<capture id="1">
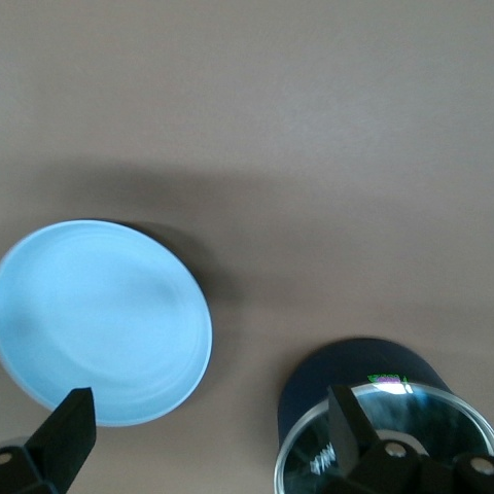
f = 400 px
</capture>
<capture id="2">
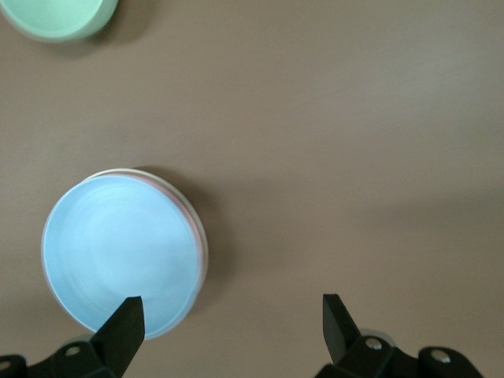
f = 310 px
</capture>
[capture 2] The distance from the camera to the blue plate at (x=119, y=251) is 35.6 cm.
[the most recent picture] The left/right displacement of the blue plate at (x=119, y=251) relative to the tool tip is 14.6 cm to the left.
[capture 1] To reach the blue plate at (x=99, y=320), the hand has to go left.
